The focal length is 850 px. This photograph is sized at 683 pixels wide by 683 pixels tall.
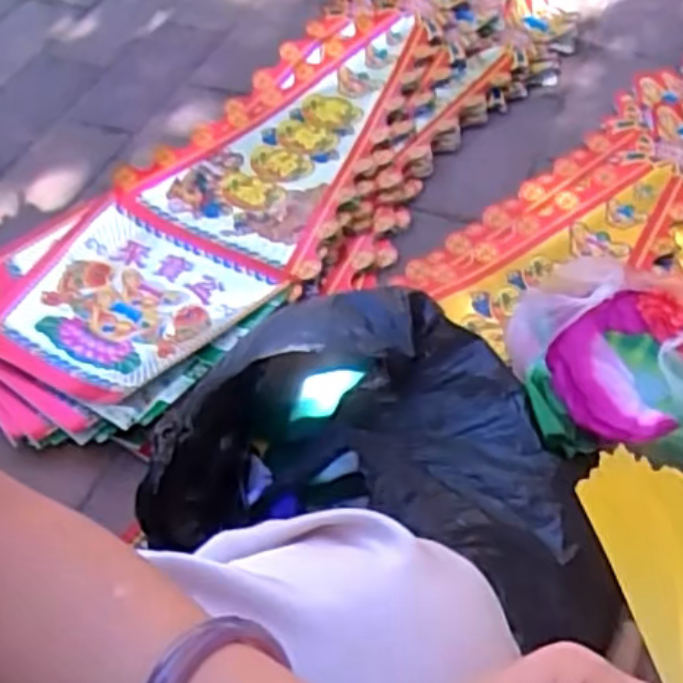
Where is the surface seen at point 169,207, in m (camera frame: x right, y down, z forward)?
(-0.229, -0.179, 1.113)

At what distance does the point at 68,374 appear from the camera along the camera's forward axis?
3.040 ft

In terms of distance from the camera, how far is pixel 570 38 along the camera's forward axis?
1321 millimetres

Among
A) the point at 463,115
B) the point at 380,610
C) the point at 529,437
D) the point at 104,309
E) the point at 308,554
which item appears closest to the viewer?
the point at 380,610

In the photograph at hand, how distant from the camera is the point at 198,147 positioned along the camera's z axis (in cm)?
116.3

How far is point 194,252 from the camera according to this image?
104.5cm

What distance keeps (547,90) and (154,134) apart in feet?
1.967

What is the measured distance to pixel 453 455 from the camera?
688 mm

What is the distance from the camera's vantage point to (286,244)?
1.070 m

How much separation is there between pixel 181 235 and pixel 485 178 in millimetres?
424

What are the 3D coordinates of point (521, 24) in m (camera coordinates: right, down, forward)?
(0.288, -0.508, 1.322)

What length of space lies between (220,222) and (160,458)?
561 mm

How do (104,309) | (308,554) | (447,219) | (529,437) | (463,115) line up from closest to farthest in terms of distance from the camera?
(308,554)
(529,437)
(104,309)
(447,219)
(463,115)

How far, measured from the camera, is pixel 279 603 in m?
0.376

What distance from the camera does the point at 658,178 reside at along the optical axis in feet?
3.619

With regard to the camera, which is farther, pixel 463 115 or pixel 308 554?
pixel 463 115

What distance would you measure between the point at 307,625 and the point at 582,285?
44.6 centimetres

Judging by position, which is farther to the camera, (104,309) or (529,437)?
(104,309)

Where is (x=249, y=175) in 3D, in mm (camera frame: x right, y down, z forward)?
(-126, -229, 1149)

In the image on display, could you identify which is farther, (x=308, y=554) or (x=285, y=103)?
(x=285, y=103)

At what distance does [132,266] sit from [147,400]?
0.687 feet

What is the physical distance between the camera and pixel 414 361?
70.4 centimetres

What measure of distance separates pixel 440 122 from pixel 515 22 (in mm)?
258
